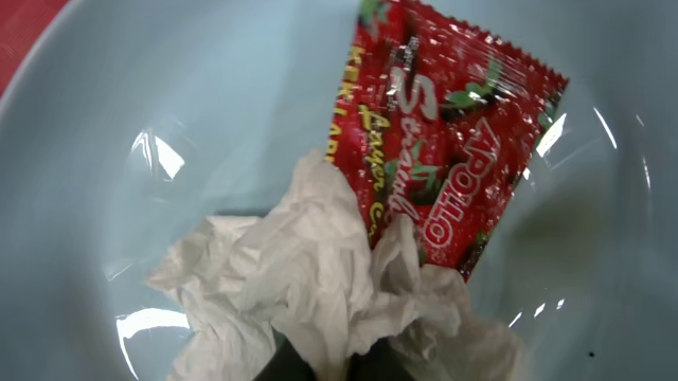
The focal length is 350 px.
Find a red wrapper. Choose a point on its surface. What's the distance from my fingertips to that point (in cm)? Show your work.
Where the fingertips would meet: at (335, 313), depth: about 9.5 cm
Red wrapper: at (448, 98), depth: about 9.1 cm
Forward = object depth - fingertip depth = 9.1 - 9.5 = -0.4 cm
Right of the fingertips: about 3.0 cm
Down from the fingertips: about -5.8 cm
Total distance = sqrt(forward^2 + right^2 + down^2) = sqrt((-0.4)^2 + 3.0^2 + (-5.8)^2) = 6.5 cm
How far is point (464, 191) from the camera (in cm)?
9.6
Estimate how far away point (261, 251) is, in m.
0.090
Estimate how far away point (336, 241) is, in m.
0.086
